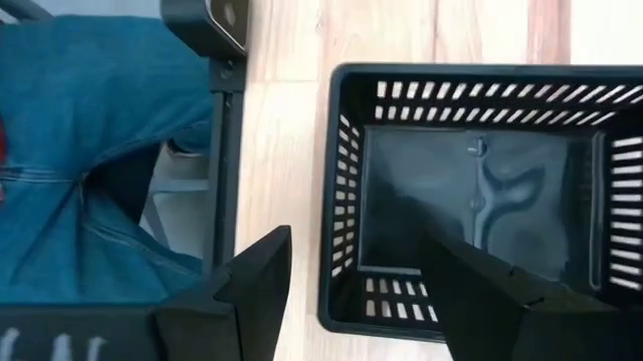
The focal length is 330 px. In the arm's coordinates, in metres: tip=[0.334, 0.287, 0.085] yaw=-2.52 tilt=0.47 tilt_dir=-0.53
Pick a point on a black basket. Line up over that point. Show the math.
Black basket: pixel (500, 145)
Spot straight below the gripper: (370, 223)
Gap right in the image ≈ 0.072 m
Gap up in the image ≈ 0.044 m
Image right, in the arm's axes = (cos(yaw), sin(yaw)) = (cos(-2.52), sin(-2.52)) = (-0.813, -0.582)
Image up, in the arm's axes = (-sin(yaw), cos(yaw)) = (0.582, -0.813)
Move = gap right * image right + gap up * image up = 0.072 * (-0.813, -0.582) + 0.044 * (0.582, -0.813) = (-0.033, -0.078) m
Target = tip + move = (0.334, 0.287) + (-0.033, -0.078) = (0.301, 0.209) m
Distance to move = sqrt((-0.033)^2 + (-0.078)^2) = 0.085 m
Lined up to begin with (within 0.02 m)? 0.085 >= 0.02, so no
